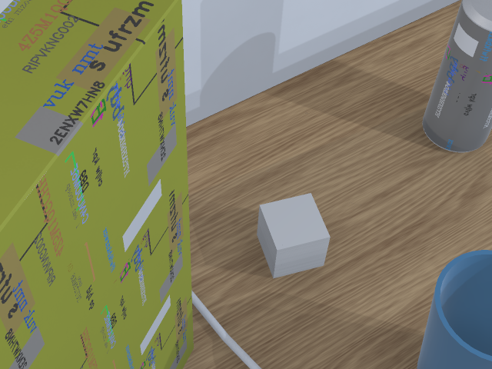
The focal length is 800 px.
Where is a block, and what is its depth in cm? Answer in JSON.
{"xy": [292, 235], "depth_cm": 53.6}
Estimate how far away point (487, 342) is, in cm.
51.5
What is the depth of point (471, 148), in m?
0.626
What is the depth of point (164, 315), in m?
0.424
